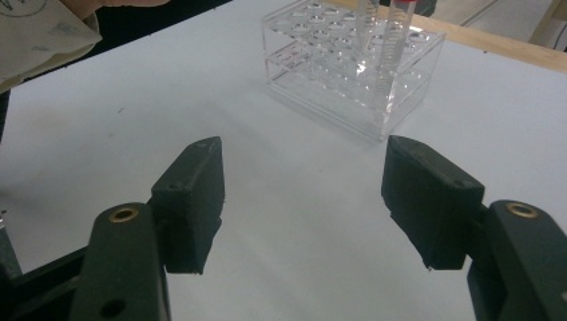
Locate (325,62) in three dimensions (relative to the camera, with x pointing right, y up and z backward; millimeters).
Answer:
(39, 90, -266)

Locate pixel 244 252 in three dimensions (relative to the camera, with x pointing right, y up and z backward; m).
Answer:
(-0.028, -0.065, -0.205)

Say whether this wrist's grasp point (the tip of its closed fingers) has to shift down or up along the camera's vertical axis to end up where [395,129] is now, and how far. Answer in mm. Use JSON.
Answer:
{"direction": "up", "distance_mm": 37}

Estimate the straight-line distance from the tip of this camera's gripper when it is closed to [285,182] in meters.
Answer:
0.132

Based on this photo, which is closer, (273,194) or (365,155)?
(273,194)

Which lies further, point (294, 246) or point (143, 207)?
point (294, 246)

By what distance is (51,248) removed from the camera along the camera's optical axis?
21.3cm

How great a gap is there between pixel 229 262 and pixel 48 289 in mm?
144

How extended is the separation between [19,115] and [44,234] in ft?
0.607

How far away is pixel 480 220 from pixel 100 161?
29.7cm

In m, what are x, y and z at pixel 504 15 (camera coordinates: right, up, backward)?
(1.498, 0.980, -1.950)

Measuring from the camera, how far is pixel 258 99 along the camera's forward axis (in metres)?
0.322

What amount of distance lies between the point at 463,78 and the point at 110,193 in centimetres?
38.0

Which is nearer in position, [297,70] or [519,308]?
[519,308]

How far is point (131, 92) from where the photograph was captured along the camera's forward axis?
34.3 centimetres

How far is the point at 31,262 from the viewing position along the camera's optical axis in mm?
207

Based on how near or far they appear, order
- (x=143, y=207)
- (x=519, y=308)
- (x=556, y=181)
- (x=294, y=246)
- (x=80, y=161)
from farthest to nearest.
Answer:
1. (x=80, y=161)
2. (x=556, y=181)
3. (x=294, y=246)
4. (x=143, y=207)
5. (x=519, y=308)

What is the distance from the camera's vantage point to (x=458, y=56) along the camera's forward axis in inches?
14.06

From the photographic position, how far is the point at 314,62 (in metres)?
0.276

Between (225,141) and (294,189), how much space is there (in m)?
0.088

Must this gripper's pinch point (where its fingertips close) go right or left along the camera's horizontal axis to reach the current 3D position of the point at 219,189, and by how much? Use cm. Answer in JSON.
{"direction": "left", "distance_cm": 3.1}

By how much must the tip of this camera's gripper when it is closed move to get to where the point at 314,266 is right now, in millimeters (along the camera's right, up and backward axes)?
(13, -65, -83)

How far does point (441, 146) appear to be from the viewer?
0.855 ft

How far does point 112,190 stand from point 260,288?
0.154 metres

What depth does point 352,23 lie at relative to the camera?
0.920 feet

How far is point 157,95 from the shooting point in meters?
0.336

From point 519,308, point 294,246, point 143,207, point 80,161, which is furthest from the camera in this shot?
point 80,161
